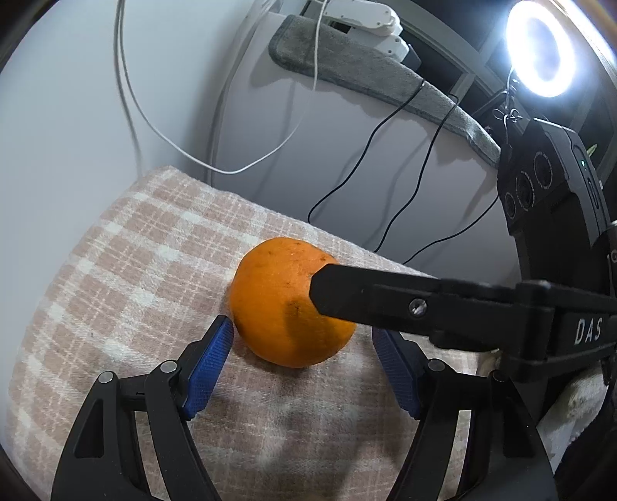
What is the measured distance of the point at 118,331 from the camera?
0.10 meters

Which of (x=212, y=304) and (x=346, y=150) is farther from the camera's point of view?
(x=346, y=150)

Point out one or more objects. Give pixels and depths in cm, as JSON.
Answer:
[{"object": "orange", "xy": [287, 304], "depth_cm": 10.3}]

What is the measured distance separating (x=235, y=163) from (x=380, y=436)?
16.07 inches

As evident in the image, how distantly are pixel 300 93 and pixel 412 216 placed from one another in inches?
11.62

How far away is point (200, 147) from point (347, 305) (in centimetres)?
34.5

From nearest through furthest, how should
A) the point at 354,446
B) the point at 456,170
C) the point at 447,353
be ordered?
1. the point at 354,446
2. the point at 447,353
3. the point at 456,170

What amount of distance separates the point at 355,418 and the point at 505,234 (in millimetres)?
546

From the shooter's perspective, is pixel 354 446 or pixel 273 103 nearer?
pixel 354 446

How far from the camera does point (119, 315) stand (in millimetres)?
106

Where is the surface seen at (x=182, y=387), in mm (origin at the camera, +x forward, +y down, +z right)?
(65, 45, -42)

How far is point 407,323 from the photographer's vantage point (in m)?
0.07

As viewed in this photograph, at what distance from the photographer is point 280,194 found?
40.6 cm

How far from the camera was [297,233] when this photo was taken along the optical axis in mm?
211

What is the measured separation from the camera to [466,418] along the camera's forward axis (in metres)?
0.15

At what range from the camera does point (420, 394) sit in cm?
6.3

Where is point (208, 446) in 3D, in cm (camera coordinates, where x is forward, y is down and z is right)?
(8.5, 9.8, -4.9)

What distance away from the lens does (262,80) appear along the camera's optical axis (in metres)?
0.27
